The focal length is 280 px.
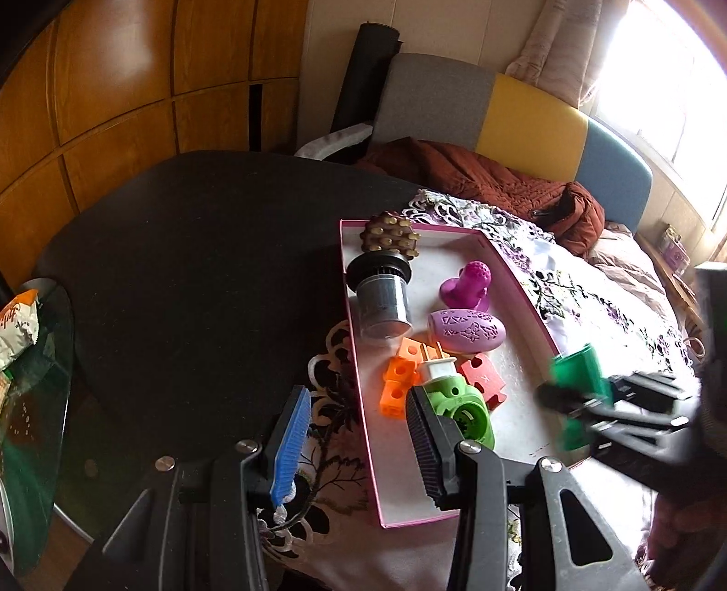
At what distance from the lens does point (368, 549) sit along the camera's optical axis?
0.123 meters

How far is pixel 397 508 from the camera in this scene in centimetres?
14.2

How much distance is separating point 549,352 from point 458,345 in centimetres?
10.2

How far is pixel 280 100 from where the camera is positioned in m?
1.025

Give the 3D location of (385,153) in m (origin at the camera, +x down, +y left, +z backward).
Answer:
(-0.450, -0.071, -0.816)

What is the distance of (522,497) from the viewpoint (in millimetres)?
54

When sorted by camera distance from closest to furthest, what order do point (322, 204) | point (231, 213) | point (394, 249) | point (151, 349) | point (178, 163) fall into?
1. point (151, 349)
2. point (394, 249)
3. point (231, 213)
4. point (322, 204)
5. point (178, 163)

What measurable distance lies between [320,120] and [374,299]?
1.366m

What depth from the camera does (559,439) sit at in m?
0.182

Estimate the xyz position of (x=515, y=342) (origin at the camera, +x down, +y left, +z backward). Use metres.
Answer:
(0.045, -0.155, -0.255)

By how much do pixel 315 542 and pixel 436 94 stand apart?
1133 millimetres

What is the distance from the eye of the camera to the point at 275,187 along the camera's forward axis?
1.414 ft

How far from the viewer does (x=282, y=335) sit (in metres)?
0.231

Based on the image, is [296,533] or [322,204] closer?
[296,533]

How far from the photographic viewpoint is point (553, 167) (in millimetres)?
756

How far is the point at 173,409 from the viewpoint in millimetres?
168

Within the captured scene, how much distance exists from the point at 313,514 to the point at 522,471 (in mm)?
140

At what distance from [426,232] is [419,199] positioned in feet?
0.415

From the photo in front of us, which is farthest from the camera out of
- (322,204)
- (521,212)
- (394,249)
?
(521,212)

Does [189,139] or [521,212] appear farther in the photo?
[189,139]

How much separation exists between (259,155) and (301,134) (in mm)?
930

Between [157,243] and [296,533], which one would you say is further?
[157,243]

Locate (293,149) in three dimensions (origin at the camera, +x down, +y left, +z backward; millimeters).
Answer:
(-778, 363, -1318)
